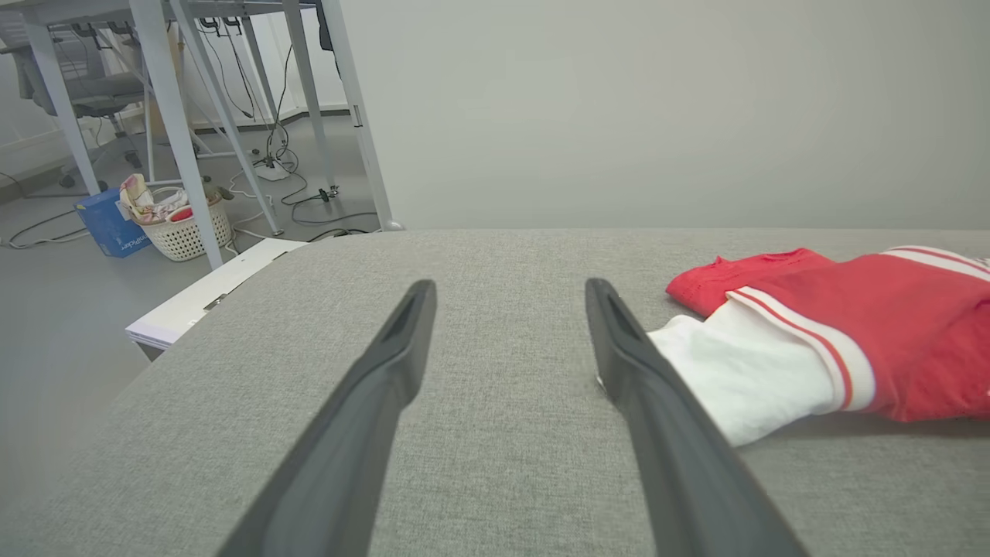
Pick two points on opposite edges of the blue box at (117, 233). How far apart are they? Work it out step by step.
Real size ≈ 21.0 cm
Opposite edges: (95, 195), (130, 255)
Size in pixels = √((130 − 95)² + (255 − 195)²) = 69 px
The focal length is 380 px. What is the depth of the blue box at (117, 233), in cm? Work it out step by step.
Depth = focal length × real size / size in pixels = 380 × 21.0 / 69 = 115.7 cm
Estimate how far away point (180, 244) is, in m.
1.134
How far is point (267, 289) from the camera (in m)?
0.365
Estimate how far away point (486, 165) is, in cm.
62.6
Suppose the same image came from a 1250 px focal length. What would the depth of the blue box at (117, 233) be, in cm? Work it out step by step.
Depth = focal length × real size / size in pixels = 1250 × 21.0 / 69 = 380.4 cm
